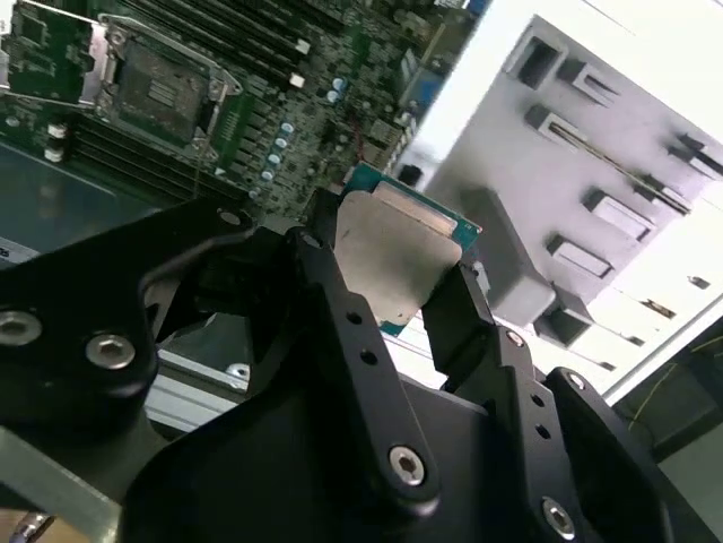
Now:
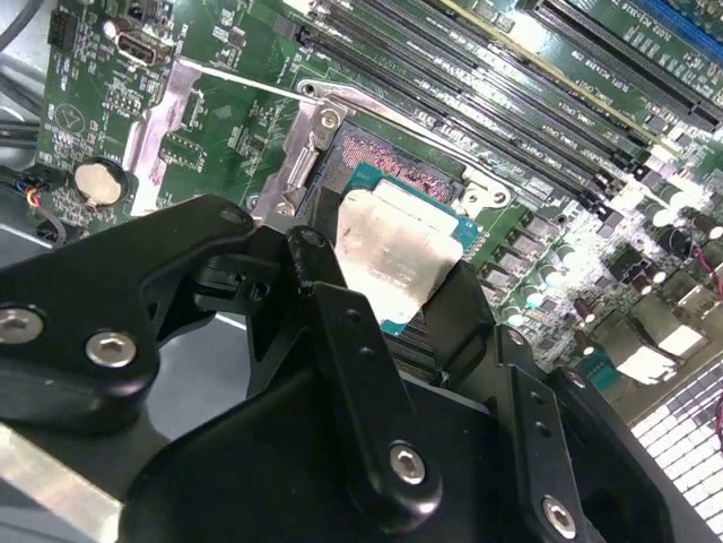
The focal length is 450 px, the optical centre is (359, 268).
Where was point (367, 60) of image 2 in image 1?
[134, 0]
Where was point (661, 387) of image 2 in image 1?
hidden
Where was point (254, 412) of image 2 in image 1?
on the gripper
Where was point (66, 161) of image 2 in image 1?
out of view
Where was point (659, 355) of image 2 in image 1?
hidden
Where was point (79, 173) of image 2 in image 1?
out of view
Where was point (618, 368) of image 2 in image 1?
hidden
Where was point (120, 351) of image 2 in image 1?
on the gripper
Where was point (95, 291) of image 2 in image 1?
on the gripper
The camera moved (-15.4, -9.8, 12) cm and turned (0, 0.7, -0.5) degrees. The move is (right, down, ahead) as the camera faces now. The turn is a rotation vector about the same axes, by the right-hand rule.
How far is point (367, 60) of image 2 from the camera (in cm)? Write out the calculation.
In image 1: (134, 0)
Lens distortion: small
With the camera's turn undone = (134, 0) rotated by (0, -0.7, 0.5) degrees = (129, -4)
Parallax in x = 129 - 367 = -238 px
Pixels from centre = 129 - 359 = -230 px
Depth = (focal length * move right - pixels from centre * move ahead) / parallax = (450 * (-15.4) - (-230) * 12) / (-238) = (-6930 - (-2760)) / (-238) = -4170 / (-238) = 17.5 cm
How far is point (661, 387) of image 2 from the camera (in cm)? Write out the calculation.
In image 1: hidden, so can't triangulate
Depth by eye: about 21.7 cm
